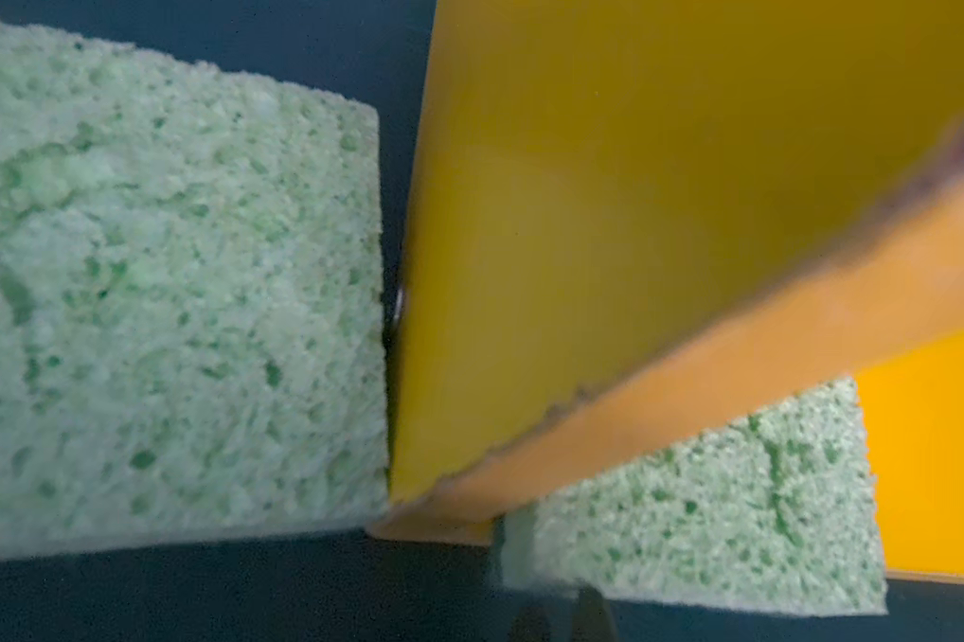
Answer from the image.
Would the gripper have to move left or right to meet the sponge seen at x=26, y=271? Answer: My answer: left.
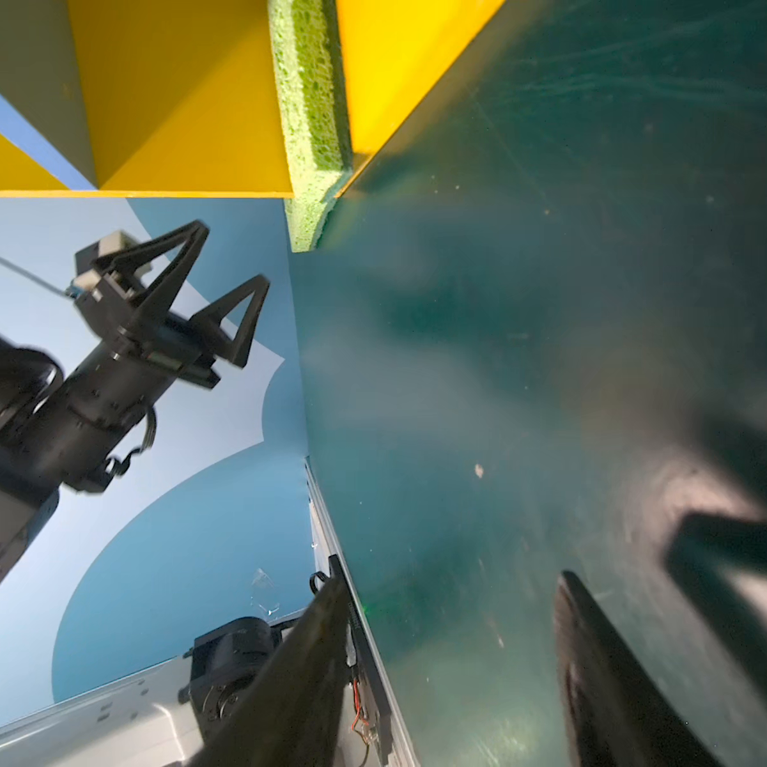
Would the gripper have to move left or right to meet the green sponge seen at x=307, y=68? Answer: My answer: left.
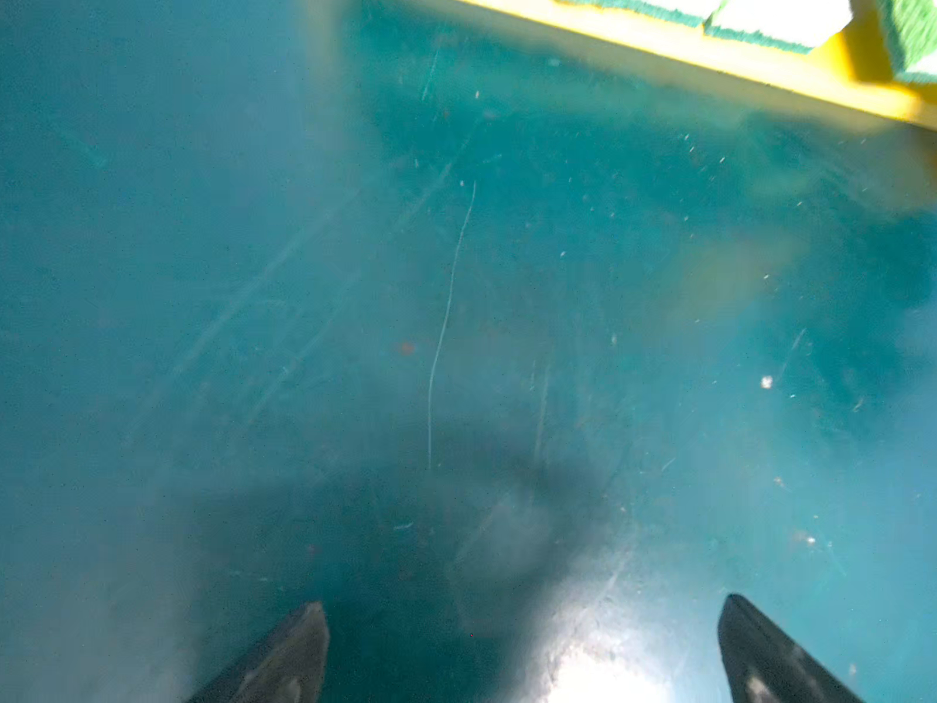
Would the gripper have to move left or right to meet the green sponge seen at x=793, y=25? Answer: My answer: right.
